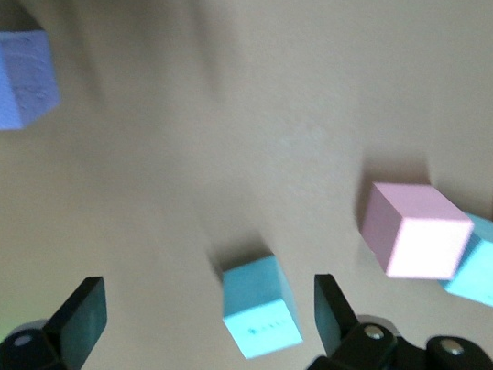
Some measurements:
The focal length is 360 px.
Suppose two copies of the pink block at (x=416, y=232) slid sideways at the same speed in opposite directions. Which way, right or left, is the one that exits the photo first going?
Right.

Which way, right or left, would I slide the gripper in a photo edit to move it away from the pink block at (x=416, y=232)?
Left.

